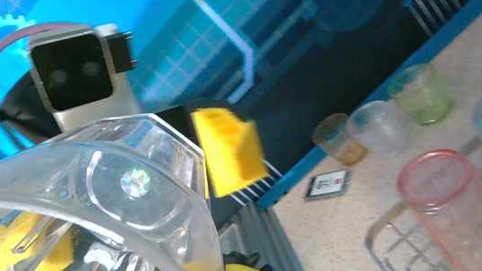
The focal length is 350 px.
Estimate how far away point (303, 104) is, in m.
0.750
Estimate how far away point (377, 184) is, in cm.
56.3
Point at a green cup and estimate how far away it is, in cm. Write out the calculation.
Location: (417, 90)
Endpoints: (404, 70), (436, 121)
Size in pixels = sqrt((436 - 404)^2 + (121 - 70)^2) = 60 px
Physical size: about 9.6 cm
Depth = focal length * physical size / size in pixels = 350 * 9.6 / 60 = 56.0 cm
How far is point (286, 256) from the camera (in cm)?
61.4
